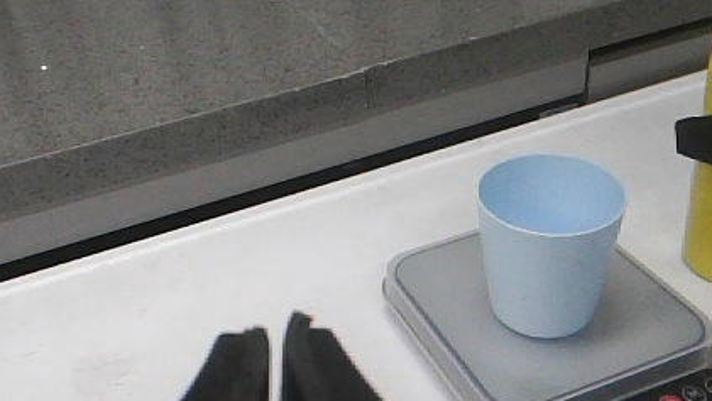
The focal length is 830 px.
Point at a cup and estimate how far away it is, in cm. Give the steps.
Location: (552, 208)
Edge pixels: (552, 154), (552, 337)
Span in pixels = 337 − 154 = 183 px
True span ≈ 10.1 cm
Distance from the camera = focal length × true span / span in pixels = 830 × 10.1 / 183 = 45.8 cm
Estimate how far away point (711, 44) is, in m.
0.77
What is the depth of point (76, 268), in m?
0.63
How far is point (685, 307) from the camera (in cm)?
47.3
